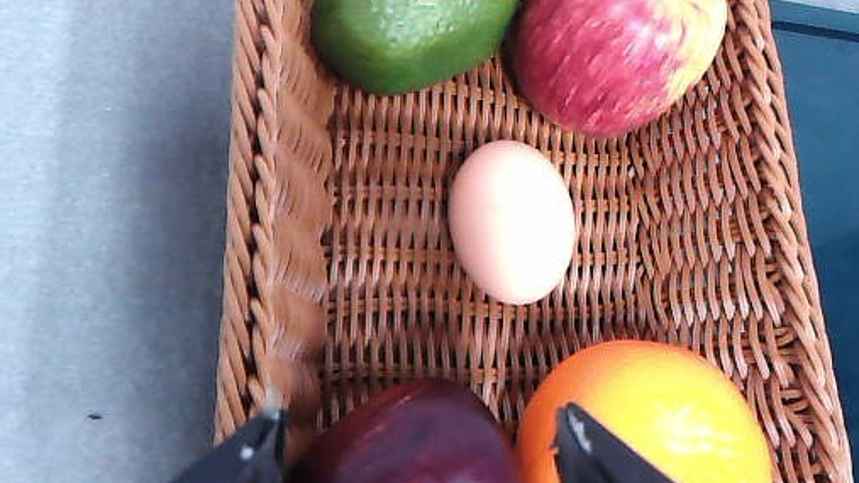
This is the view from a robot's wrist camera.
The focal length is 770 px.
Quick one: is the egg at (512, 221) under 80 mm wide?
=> Yes.
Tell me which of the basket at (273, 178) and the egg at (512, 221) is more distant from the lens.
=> egg
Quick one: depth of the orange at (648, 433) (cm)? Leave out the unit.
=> 22.7
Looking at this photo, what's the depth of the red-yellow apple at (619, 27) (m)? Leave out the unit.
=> 0.257
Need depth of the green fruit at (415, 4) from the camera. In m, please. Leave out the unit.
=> 0.254
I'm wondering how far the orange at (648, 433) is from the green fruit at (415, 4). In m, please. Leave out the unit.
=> 0.153
